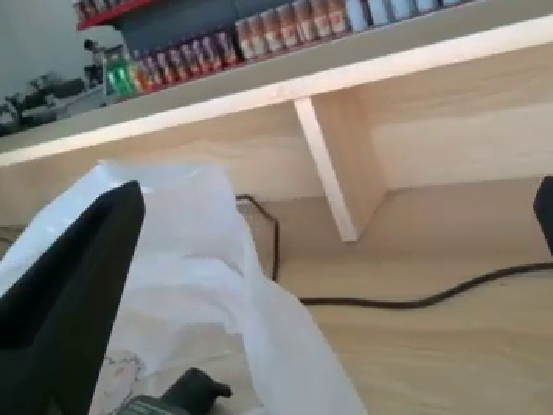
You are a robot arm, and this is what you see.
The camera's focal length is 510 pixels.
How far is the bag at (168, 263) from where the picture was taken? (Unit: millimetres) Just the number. 433
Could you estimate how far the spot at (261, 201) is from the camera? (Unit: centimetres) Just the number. 70.0
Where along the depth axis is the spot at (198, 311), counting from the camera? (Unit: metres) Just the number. 0.444
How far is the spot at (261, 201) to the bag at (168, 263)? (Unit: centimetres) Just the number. 28.2
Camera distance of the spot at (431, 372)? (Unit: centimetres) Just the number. 34.6
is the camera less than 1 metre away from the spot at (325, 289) yes
